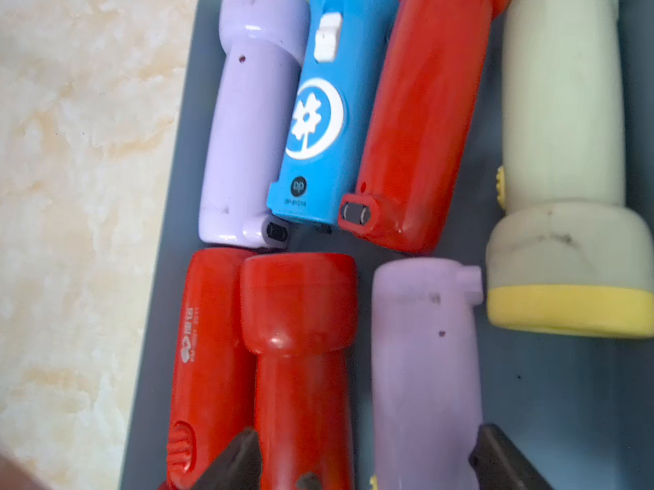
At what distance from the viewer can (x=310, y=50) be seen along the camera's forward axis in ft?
0.48

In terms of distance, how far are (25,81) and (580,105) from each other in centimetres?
41.4

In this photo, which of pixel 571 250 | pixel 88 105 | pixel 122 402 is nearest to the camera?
pixel 571 250

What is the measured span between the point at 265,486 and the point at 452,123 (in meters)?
0.13

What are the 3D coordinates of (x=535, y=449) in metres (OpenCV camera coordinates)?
(0.076, 0.069, 0.115)

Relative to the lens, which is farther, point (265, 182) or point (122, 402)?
point (122, 402)

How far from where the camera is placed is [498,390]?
0.402ft

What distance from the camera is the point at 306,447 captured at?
0.387 ft

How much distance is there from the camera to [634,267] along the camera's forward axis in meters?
0.08

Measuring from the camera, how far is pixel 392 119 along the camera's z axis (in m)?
0.12

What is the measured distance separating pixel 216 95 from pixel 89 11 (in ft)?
0.73

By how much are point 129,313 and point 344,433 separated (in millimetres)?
160

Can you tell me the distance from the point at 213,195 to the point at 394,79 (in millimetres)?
85

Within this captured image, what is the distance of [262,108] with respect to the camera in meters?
0.15

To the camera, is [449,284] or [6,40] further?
[6,40]

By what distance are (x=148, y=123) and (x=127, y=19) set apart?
0.303 feet

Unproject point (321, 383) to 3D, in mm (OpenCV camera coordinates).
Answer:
(-1, 46, 124)

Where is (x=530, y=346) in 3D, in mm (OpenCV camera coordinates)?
(77, 36, 121)

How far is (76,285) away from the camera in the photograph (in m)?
0.25

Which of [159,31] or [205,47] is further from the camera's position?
[159,31]

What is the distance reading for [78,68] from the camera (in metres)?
0.30

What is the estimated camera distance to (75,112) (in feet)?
0.95

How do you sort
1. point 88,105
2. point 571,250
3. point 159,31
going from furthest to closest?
point 88,105 → point 159,31 → point 571,250
